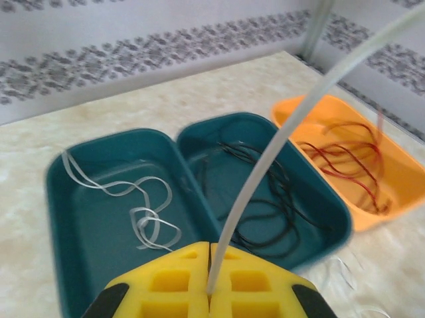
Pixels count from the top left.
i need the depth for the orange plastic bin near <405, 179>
The camera sees the orange plastic bin near <405, 179> at a depth of 15.7 inches.
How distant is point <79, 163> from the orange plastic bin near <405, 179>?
Going straight from the orange plastic bin near <405, 179> to point <79, 163> covers 19.0 inches.
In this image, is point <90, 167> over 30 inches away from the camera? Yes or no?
no
